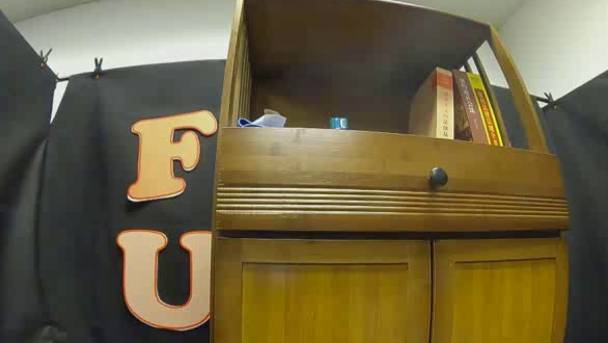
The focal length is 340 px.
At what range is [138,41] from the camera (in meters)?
1.854

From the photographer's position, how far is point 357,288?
380 millimetres

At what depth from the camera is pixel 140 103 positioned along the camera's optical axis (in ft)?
3.368

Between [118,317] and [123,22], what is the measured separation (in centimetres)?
220.9

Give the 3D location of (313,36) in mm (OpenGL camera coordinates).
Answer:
(32, 388, -778)

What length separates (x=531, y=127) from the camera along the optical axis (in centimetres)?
54.1

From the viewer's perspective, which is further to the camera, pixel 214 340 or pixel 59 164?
pixel 59 164

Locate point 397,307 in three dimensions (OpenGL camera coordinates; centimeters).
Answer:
(12.5, -19.1, -37.9)

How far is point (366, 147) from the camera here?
0.445 meters

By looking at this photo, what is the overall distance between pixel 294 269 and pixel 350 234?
85mm

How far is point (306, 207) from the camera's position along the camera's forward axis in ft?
1.304

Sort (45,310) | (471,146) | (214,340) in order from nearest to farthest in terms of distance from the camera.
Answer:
(214,340) → (471,146) → (45,310)

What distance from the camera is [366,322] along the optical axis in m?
0.368

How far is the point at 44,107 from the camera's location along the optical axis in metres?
0.847

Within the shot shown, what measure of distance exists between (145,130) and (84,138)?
224 millimetres

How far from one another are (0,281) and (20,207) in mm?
244

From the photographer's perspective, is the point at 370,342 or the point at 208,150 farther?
the point at 208,150

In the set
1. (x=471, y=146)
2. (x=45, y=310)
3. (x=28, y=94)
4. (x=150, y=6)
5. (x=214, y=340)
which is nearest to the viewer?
(x=214, y=340)

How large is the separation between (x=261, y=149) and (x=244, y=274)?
0.595 ft

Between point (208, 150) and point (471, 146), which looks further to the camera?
point (208, 150)

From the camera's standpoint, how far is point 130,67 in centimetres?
112.7

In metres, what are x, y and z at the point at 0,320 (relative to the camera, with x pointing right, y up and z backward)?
(-0.742, -0.374, -0.472)

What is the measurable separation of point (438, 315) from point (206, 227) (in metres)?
0.677
